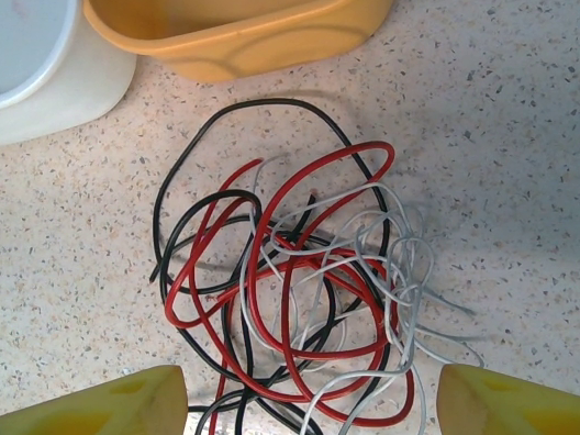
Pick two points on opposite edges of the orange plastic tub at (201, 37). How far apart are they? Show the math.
Physical size ≈ 14.4 cm
Edge pixels: (89, 21), (382, 21)
Apparent size = 382 - 89 = 293 px
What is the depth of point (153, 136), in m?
0.265
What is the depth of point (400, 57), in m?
0.234
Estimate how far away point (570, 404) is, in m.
0.070
